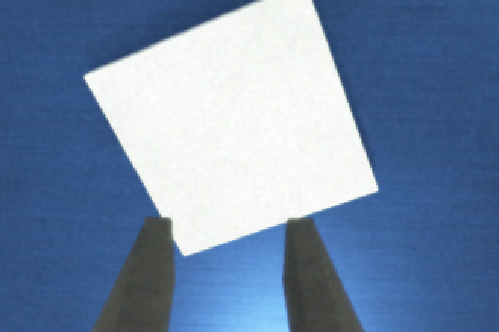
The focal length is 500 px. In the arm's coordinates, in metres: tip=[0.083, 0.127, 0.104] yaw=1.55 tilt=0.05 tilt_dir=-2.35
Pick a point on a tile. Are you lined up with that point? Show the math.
Tile: at (237, 122)
Where the gripper would land: (236, 142)
Gap right in the image ≈ 0.000 m
Gap up in the image ≈ 0.008 m
Image right, in the arm's axes = (cos(yaw), sin(yaw)) = (cos(1.55), sin(1.55)) = (0.021, 1.000)
Image up, in the arm's axes = (-sin(yaw), cos(yaw)) = (-1.000, 0.021)
Move = gap right · image right + gap up · image up = 0.000 · (0.021, 1.000) + 0.008 · (-1.000, 0.021) = (-0.008, 0.000) m
Goal = tip + move = (0.083, 0.127) + (-0.008, 0.000) = (0.075, 0.127) m
Length of the move = √((-0.008)² + 0.000²) = 0.008 m
Lined up (within 0.02 m)? 0.008 < 0.02, so yes
